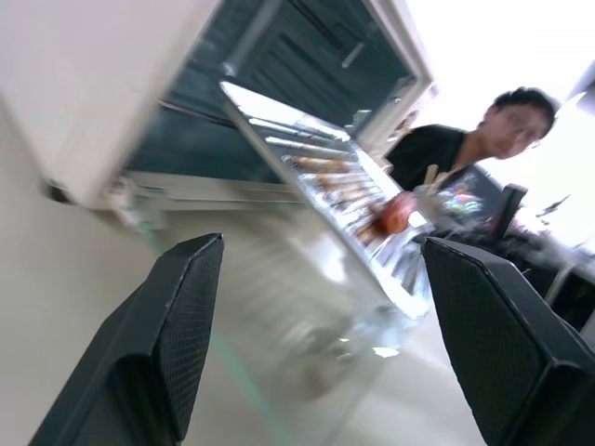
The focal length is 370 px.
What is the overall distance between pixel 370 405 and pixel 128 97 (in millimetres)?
230

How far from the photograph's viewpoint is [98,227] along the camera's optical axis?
7.52 inches

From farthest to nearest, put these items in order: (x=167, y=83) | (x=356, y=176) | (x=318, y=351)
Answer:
(x=356, y=176)
(x=318, y=351)
(x=167, y=83)

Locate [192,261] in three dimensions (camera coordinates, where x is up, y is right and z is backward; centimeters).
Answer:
(-0.8, -2.2, -7.8)

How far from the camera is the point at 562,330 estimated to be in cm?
6.2

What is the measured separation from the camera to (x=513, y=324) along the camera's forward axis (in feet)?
0.210

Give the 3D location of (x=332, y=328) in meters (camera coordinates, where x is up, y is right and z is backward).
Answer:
(-0.078, 0.026, -0.272)

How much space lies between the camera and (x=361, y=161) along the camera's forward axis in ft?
1.296

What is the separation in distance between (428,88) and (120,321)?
1.415 ft

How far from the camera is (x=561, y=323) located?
0.063 m

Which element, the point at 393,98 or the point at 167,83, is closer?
the point at 167,83

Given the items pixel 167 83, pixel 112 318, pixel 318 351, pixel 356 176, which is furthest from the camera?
pixel 356 176

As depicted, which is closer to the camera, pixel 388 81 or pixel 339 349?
pixel 339 349

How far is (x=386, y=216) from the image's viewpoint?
0.290 meters

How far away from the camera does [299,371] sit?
220mm

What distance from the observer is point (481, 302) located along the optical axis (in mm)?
73

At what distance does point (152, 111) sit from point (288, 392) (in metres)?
0.160

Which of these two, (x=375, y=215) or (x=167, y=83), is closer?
(x=167, y=83)

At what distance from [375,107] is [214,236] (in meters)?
0.370

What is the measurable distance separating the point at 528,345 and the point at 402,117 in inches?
16.41

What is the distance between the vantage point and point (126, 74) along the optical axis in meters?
0.157

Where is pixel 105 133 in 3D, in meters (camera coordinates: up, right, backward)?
(0.042, -0.089, -0.169)

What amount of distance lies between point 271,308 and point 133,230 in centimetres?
9.9
